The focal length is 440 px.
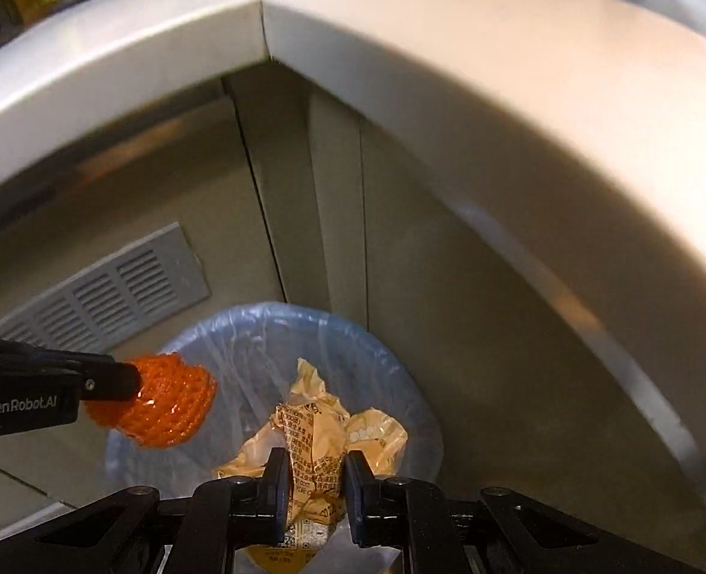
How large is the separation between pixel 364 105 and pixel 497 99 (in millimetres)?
72

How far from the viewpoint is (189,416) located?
0.222 meters

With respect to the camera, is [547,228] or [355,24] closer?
[547,228]

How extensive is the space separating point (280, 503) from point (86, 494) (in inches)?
18.66

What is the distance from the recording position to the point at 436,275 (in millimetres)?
230

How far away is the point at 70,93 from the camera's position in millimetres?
177

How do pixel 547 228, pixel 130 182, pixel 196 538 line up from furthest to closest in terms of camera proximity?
pixel 130 182 → pixel 547 228 → pixel 196 538

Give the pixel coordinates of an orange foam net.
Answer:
(170,406)

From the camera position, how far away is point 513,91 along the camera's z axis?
0.370ft

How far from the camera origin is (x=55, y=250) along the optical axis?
0.247 m

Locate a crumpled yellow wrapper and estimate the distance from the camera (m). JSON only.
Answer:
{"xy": [317, 448], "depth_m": 0.135}

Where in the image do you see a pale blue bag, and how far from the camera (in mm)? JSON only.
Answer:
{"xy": [395, 375], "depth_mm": 324}

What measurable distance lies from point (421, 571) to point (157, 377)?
0.191m

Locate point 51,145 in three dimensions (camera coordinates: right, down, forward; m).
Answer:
(-0.151, -0.079, 0.187)

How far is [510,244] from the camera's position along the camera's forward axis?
0.162m

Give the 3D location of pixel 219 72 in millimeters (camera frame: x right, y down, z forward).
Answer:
(-68, -118, 217)

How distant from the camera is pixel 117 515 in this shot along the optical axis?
0.072 m

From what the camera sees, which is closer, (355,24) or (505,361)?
(355,24)

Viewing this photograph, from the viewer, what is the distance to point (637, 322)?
0.093 meters

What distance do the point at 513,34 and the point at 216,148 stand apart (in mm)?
193
